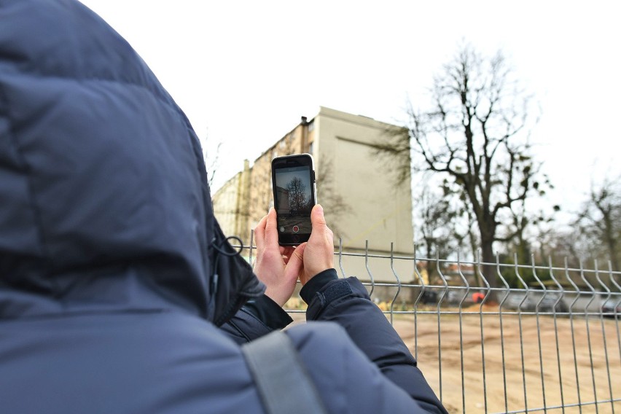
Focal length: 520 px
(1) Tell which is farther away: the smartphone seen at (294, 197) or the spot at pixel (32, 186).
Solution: I think the smartphone seen at (294, 197).
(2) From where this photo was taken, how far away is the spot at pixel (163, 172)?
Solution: It's roughly 408 mm from the lens.
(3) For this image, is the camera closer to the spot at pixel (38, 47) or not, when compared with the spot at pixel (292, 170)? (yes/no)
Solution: yes
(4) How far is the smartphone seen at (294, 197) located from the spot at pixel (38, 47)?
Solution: Somewhere around 461 mm.
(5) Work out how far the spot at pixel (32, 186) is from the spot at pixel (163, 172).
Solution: Around 93 mm, point to point.
